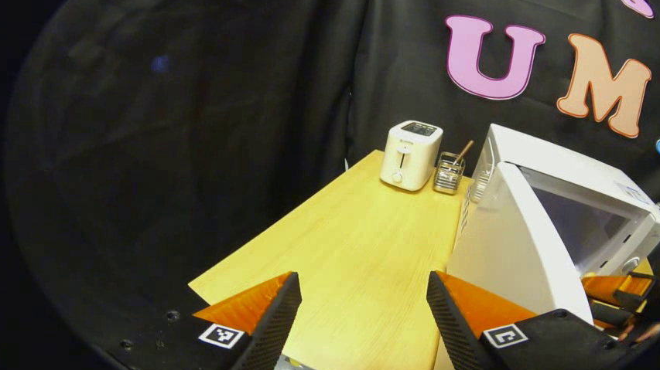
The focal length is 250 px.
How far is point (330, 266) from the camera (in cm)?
37.1
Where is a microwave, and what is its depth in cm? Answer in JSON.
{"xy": [566, 175], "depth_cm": 27.2}
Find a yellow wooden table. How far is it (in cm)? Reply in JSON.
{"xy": [350, 249], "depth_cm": 41.5}
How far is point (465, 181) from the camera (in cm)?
74.3
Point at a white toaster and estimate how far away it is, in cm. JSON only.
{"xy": [412, 155], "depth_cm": 59.4}
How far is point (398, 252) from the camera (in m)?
0.425
